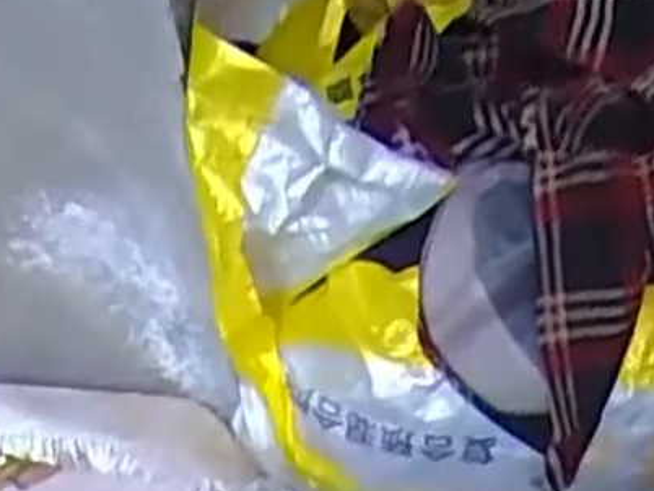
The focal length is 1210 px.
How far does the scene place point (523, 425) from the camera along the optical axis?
0.542m

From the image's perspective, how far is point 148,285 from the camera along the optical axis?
1.897ft

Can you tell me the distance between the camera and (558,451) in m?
0.522

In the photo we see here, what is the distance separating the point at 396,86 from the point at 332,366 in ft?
0.449

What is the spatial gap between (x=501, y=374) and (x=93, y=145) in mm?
208

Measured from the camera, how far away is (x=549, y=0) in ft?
1.987

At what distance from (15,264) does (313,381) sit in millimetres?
150

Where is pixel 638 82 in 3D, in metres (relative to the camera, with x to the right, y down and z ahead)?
(0.136, -0.071, 0.534)

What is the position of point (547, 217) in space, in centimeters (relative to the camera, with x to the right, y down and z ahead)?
(9.7, -1.2, 53.1)

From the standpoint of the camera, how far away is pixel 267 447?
0.620m

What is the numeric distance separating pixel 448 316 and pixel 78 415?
176 millimetres

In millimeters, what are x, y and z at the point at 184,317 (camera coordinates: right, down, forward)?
(-69, 35, 589)

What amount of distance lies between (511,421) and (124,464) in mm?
173

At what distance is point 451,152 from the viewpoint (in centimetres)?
57.7

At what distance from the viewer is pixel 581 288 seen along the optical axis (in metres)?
0.523

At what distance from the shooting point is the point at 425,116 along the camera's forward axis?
58.5 centimetres

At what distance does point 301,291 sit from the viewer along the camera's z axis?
588 millimetres

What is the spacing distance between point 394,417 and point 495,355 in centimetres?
5.8
